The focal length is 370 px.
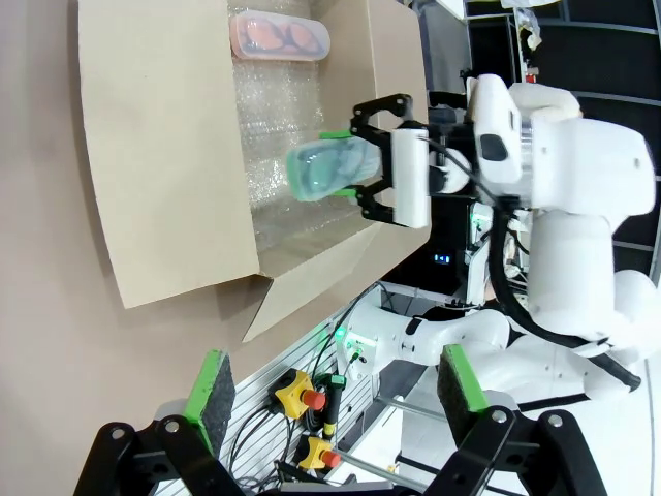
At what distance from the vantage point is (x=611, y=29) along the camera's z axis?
2.865m

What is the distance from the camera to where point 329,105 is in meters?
0.528

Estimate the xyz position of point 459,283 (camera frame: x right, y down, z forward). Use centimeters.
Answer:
(82.9, 19.2, 229.6)

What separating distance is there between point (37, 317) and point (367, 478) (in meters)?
1.177

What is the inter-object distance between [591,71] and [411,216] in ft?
15.498

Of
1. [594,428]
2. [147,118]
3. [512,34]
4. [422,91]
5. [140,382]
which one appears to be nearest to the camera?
[147,118]

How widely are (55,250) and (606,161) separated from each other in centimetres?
48.9

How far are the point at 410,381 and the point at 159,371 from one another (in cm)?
367.9

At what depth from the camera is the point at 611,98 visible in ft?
10.606

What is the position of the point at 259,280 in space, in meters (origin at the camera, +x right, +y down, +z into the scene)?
(-0.091, 0.036, 0.489)

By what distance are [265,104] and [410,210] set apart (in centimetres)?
25.7

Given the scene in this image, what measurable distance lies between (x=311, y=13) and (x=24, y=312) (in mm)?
527

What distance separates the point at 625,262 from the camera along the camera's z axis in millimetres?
3934

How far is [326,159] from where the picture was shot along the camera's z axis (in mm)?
392

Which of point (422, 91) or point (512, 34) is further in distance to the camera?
point (512, 34)

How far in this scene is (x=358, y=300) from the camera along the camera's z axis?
99.4cm

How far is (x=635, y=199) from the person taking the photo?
255 mm

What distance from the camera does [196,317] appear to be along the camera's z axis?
0.411 m

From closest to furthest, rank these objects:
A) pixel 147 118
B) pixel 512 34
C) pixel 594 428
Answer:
pixel 147 118
pixel 594 428
pixel 512 34

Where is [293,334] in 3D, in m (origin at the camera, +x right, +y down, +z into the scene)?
(-0.054, 0.123, 0.562)

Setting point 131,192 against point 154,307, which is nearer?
point 131,192

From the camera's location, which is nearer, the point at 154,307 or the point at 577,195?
the point at 577,195

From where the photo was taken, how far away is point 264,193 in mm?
461
